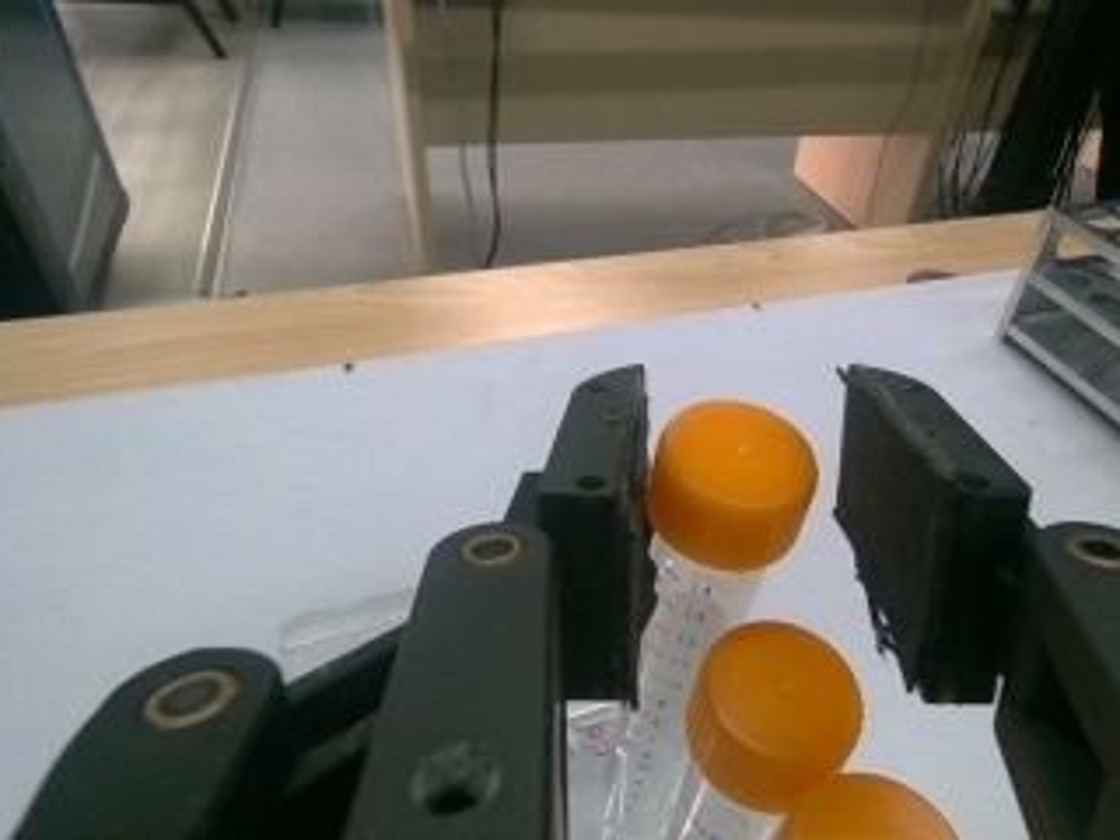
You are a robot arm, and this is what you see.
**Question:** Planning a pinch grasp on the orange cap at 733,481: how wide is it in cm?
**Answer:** Roughly 2.0 cm.

